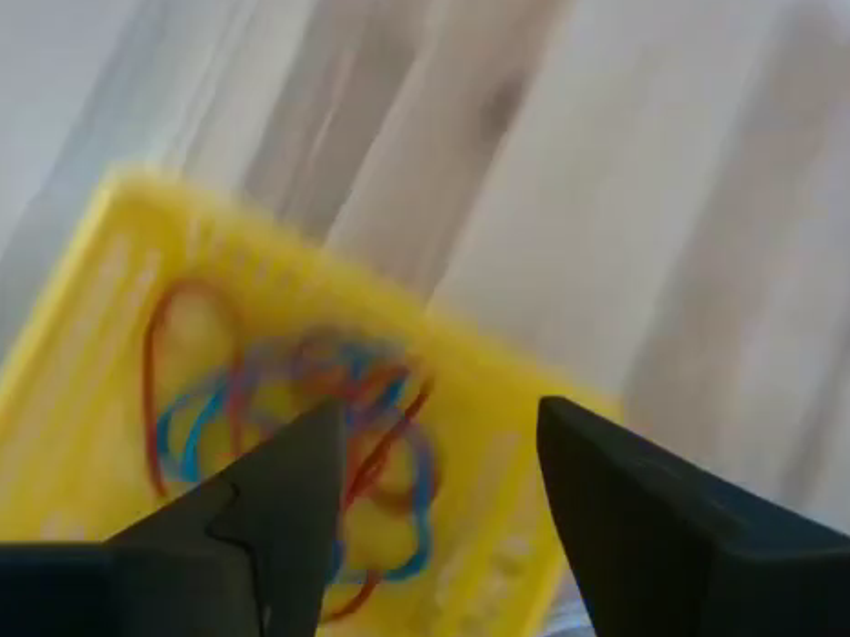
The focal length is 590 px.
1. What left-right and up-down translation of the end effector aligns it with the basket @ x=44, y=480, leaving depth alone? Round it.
11 cm left, then 4 cm down
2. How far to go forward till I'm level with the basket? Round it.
4 cm
